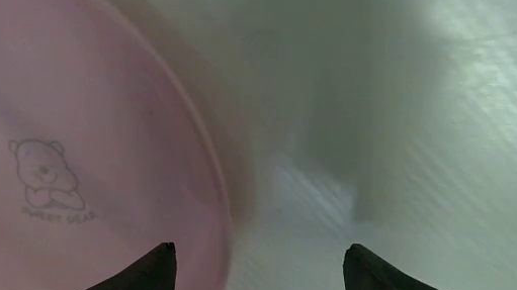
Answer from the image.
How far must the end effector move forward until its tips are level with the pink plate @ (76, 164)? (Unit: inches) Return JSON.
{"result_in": 1.8}
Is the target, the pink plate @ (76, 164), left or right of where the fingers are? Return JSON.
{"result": "left"}
